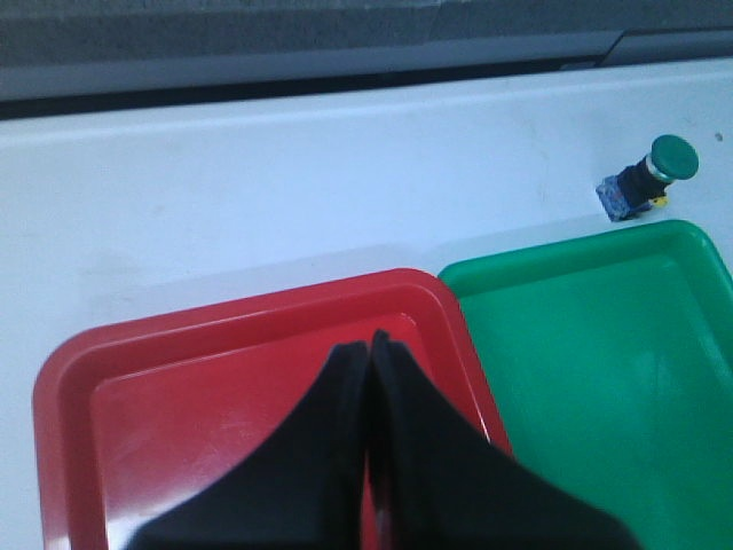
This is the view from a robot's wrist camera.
**Question:** Which of these two is further from the camera: the surface at (635,207), the surface at (57,267)?
**Answer:** surface at (635,207)

**Question:** Tell me how far into the scene the surface at (346,211) sits, measured from the camera. In meters, please. Just the number.
**Answer:** 0.433

**Question:** Guess how far the surface at (131,198) is from the lens. In meters, please. Just the number.
**Answer:** 0.399

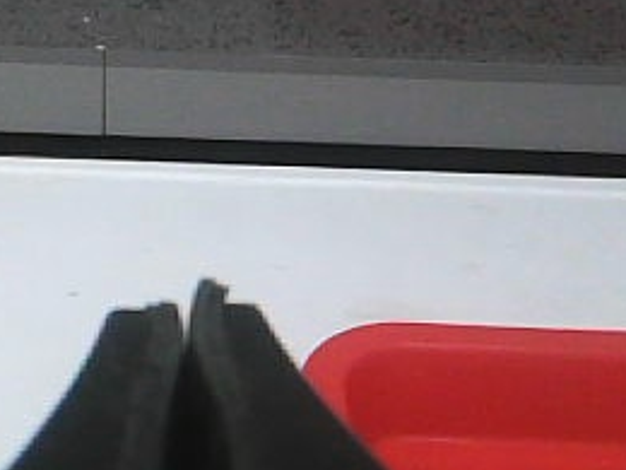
**Question:** Which of these two is further from the camera: the surface at (456,367), the surface at (398,116)?
**Answer:** surface at (398,116)

**Question:** Tell me how far into the scene the surface at (251,391) sits, measured from the camera. In meters, please. Just the number.
**Answer:** 0.100

**Question:** Guess how far the surface at (299,348) is from the lens. In meters, please. Just the number.
**Answer:** 0.445

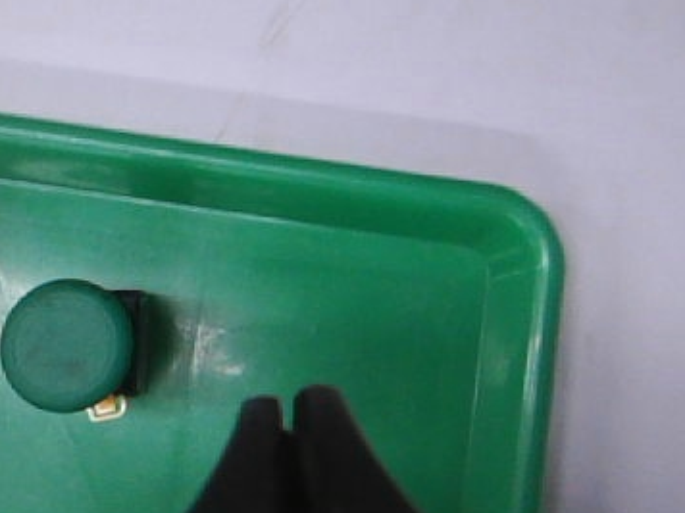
**Question:** Which of these two is further from the camera: the surface at (99,450), the surface at (276,485)?
**Answer:** surface at (99,450)

**Question:** Tell me how far into the scene the surface at (22,18) sits, measured from the camera. In meters, please. Just the number.
**Answer:** 0.354

**Question:** Guess how far the surface at (351,27) is from the lens. In meters, please. Just the number.
**Answer:** 0.364

